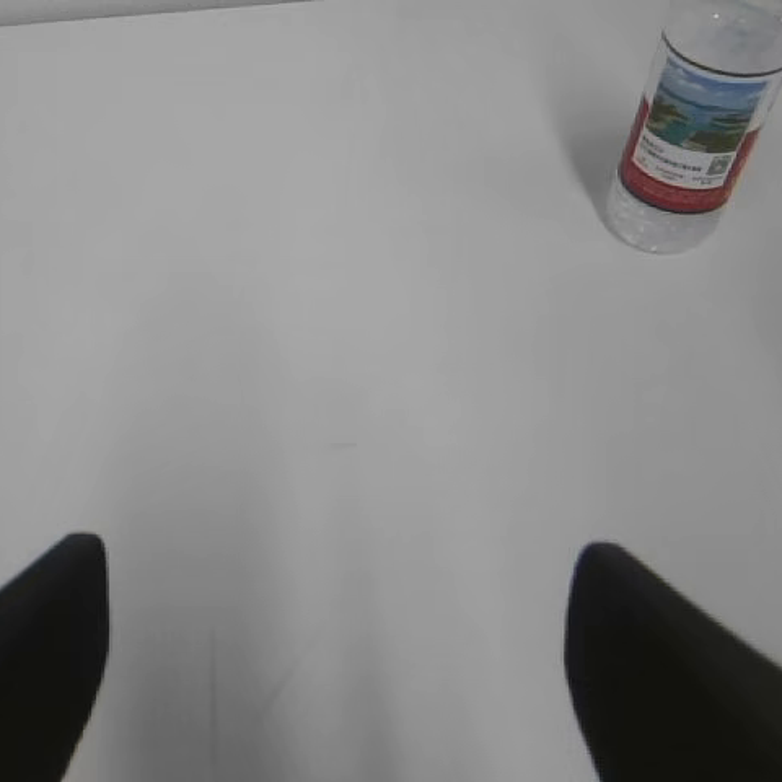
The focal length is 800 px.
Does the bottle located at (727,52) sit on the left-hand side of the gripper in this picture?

no

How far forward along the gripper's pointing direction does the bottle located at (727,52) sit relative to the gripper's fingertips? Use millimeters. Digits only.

292

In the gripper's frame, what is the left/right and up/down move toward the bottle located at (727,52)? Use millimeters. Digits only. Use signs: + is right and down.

175, -73

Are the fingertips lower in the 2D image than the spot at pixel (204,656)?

no

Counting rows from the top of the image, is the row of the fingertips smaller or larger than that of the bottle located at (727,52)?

larger

